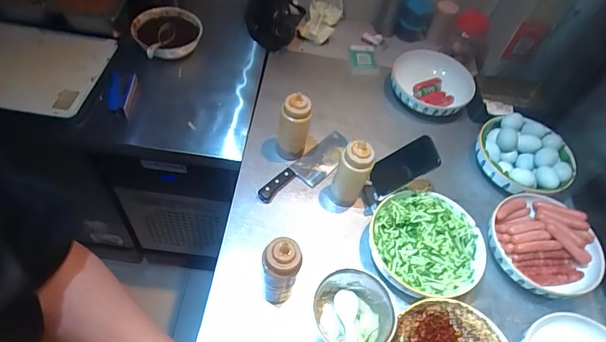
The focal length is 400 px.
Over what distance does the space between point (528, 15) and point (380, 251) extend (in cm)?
74.0

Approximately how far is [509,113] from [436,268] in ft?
1.600

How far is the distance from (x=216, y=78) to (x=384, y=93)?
0.449 meters

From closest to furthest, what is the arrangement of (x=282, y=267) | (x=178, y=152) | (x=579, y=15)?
1. (x=282, y=267)
2. (x=178, y=152)
3. (x=579, y=15)

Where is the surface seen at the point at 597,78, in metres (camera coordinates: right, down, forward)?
(0.794, -0.249, 1.067)

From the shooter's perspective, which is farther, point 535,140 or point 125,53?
point 125,53

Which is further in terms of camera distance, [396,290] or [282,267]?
[396,290]

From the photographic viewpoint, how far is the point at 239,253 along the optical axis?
0.795 m

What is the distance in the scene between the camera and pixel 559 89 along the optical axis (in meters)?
1.114

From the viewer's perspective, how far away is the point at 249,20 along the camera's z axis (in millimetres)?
1118

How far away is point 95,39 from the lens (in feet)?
3.302

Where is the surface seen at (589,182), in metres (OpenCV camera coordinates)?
(0.707, 0.028, 0.975)

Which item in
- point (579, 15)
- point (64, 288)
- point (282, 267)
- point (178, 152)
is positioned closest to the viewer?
point (64, 288)

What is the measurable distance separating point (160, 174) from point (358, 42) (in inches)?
26.87

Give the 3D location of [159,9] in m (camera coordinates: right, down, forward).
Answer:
(-0.372, -0.418, 1.026)

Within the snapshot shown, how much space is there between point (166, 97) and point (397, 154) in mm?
612

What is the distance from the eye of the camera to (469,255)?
79.4 cm

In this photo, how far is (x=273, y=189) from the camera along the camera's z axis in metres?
0.860

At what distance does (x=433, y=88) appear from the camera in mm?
1087

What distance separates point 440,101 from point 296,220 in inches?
21.70

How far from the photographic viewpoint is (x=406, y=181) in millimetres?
832

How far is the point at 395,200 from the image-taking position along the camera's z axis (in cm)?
83.0

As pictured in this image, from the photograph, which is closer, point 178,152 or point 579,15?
point 178,152
